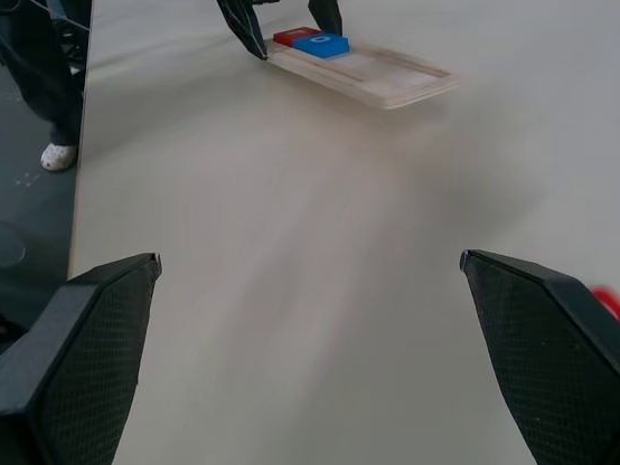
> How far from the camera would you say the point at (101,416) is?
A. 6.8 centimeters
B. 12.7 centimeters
A. 6.8 centimeters
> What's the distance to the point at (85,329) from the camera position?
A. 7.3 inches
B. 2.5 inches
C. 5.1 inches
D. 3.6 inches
B. 2.5 inches
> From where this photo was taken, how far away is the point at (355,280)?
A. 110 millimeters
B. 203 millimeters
B. 203 millimeters
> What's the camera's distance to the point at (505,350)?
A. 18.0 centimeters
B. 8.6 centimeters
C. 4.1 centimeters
B. 8.6 centimeters
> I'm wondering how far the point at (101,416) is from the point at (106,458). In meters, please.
0.008 meters.
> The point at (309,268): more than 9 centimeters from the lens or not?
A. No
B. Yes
B. Yes
